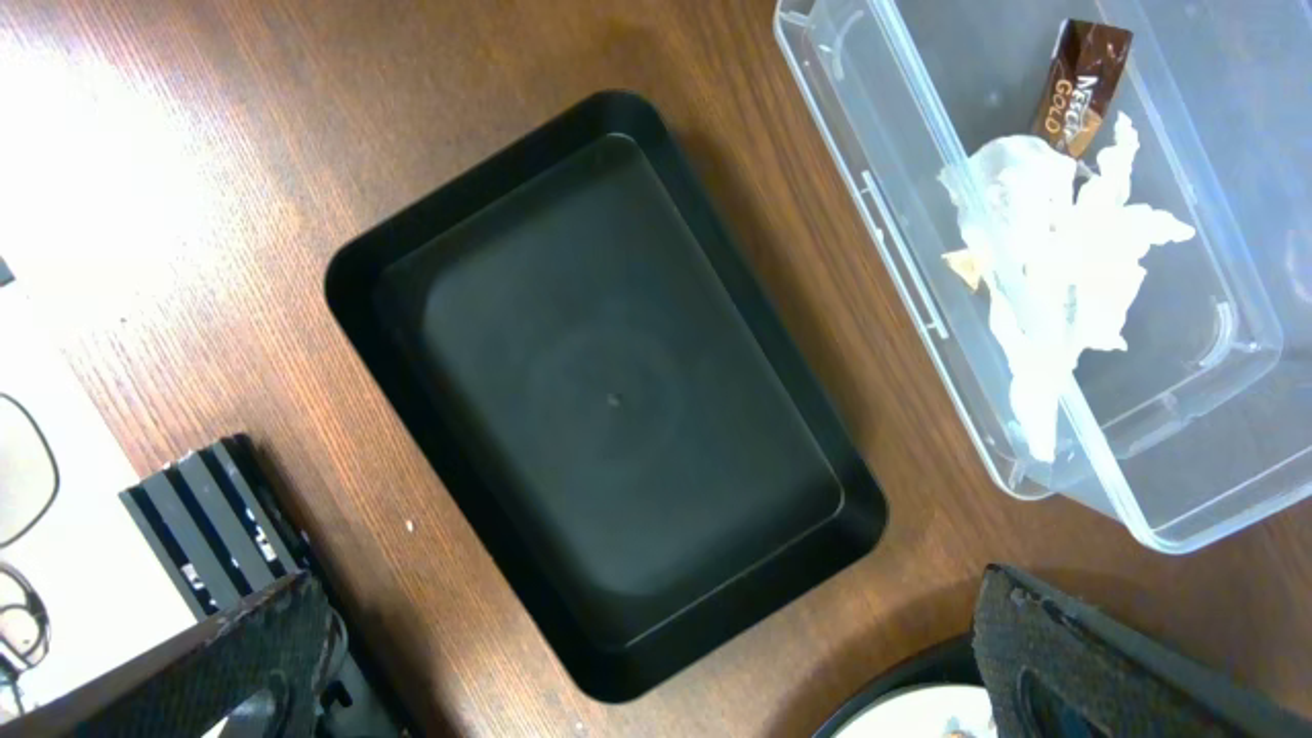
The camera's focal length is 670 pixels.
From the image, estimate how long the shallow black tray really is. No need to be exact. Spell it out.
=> Twenty-eight centimetres
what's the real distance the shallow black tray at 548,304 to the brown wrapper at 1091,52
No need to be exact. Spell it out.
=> Thirty-two centimetres
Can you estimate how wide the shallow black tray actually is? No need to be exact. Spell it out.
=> Twenty centimetres
